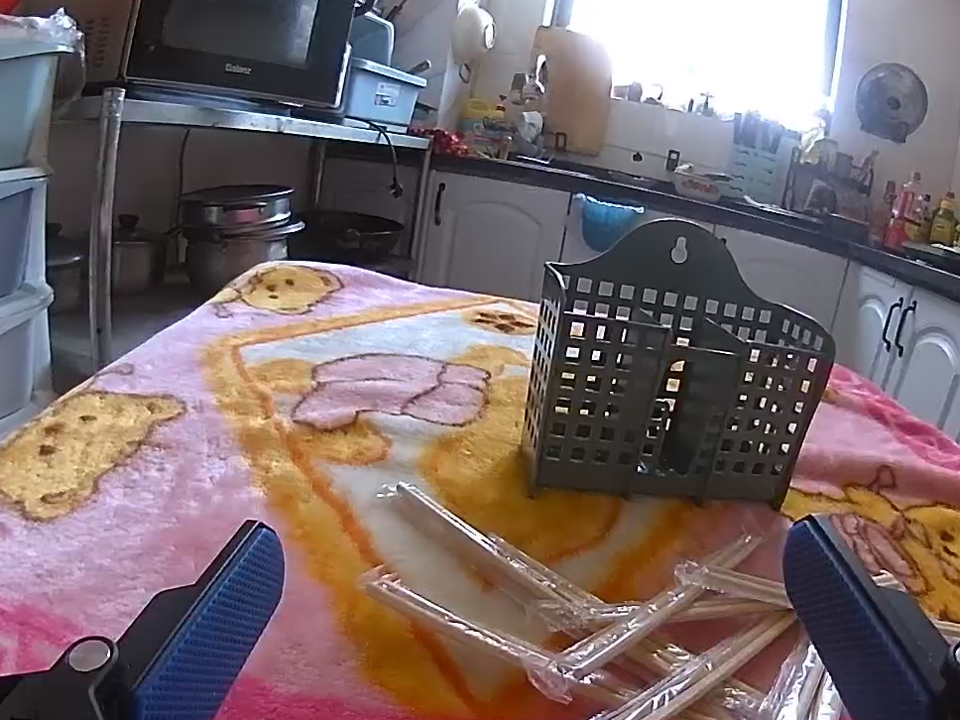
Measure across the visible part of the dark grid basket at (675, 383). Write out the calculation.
Physical size ≈ 17.5 cm
Edges: (672, 494), (690, 222)
Size in pixels = √((690 - 672)² + (494 - 222)²) = 273 px
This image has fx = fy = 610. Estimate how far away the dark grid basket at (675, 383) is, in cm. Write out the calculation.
Distance from the camera = focal length × physical size / size in pixels = 610 × 17.5 / 273 = 39.1 cm
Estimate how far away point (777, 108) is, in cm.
205.6
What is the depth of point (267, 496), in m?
0.293
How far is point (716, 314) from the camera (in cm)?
40.1
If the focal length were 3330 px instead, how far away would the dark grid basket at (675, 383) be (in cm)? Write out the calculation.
Distance from the camera = focal length × physical size / size in pixels = 3330 × 17.5 / 273 = 213.5 cm
